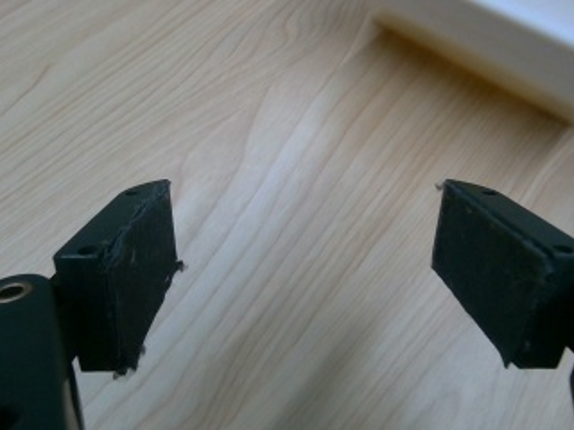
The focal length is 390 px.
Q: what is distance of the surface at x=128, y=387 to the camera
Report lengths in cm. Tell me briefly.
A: I'd say 12.8 cm.
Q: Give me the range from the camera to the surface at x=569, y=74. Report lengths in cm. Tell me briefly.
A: About 16.0 cm from the camera.
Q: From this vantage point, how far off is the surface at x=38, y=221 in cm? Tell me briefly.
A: The depth is 15.6 cm.
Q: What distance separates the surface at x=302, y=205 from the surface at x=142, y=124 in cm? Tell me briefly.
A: roughly 8.6 cm
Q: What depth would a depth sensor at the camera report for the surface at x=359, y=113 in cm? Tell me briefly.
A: Somewhere near 18.5 cm.
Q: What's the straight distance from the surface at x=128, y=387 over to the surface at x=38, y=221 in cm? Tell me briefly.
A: Approximately 7.9 cm.
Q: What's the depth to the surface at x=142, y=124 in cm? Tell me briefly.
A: 18.1 cm, roughly.
